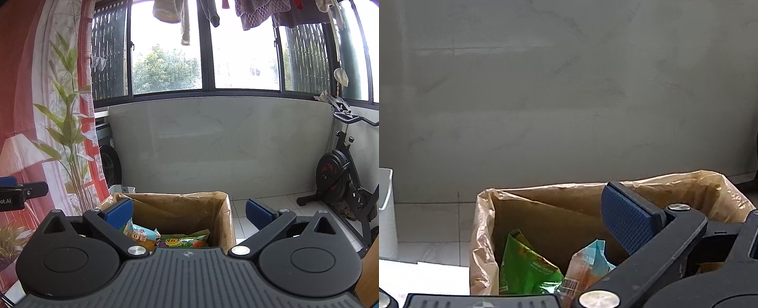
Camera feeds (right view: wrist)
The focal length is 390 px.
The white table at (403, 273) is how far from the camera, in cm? 58.9 centimetres
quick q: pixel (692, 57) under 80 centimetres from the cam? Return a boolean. False
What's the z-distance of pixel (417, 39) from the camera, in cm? 134.6 centimetres
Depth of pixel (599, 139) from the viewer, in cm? 174.6 centimetres
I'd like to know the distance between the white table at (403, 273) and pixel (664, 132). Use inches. 57.6 inches
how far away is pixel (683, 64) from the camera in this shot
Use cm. 170.1 centimetres
